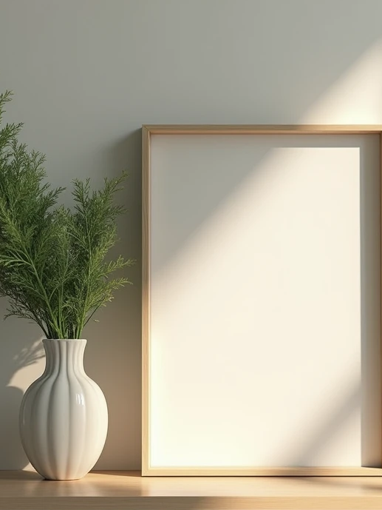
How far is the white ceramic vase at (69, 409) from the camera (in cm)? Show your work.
Edges: (63, 339), (63, 481)
Actual size: about 32.4 cm
Apparent size = 481 - 339 = 142 px
Focal length: about 770 px
Depth = focal length * actual size / apparent size = 770 * 32.4 / 142 = 175.7 cm
